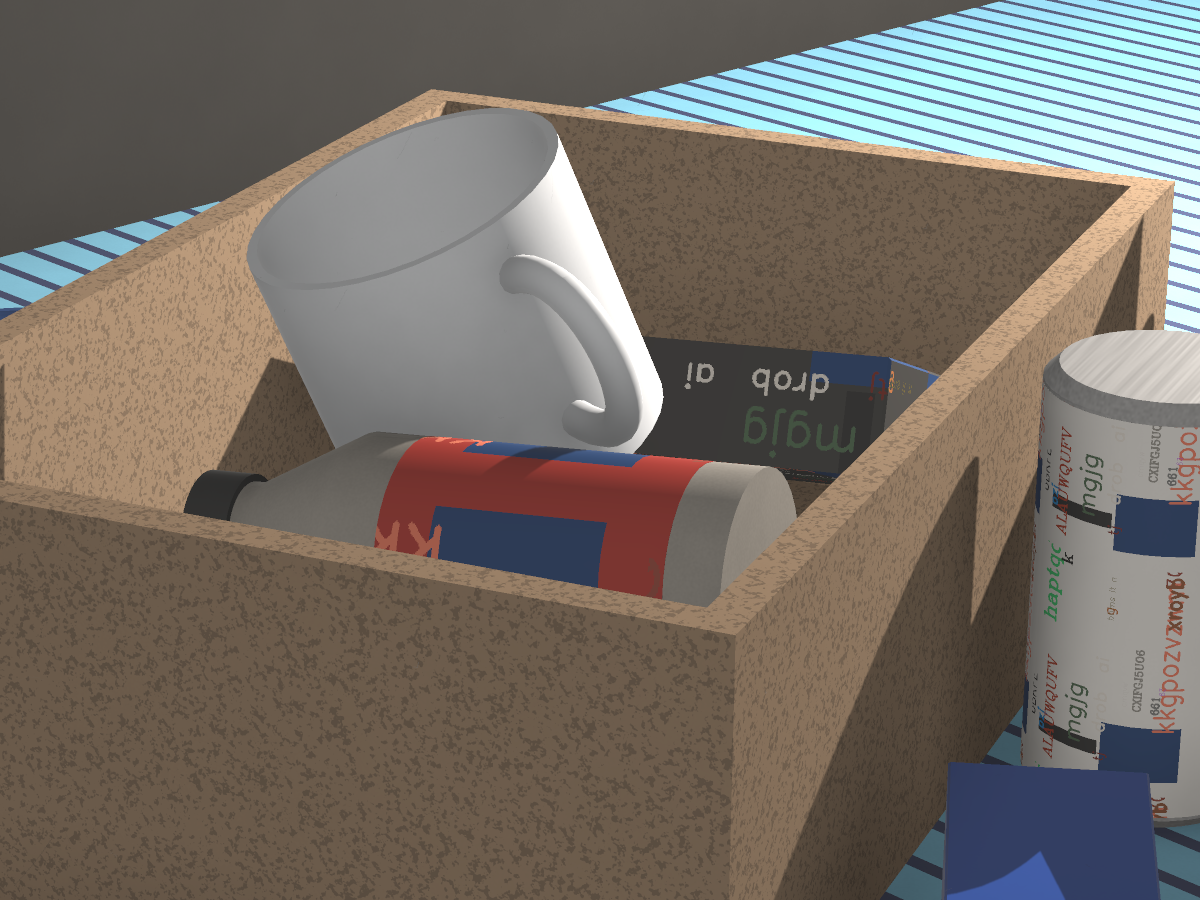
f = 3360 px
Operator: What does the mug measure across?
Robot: About 0.088 m
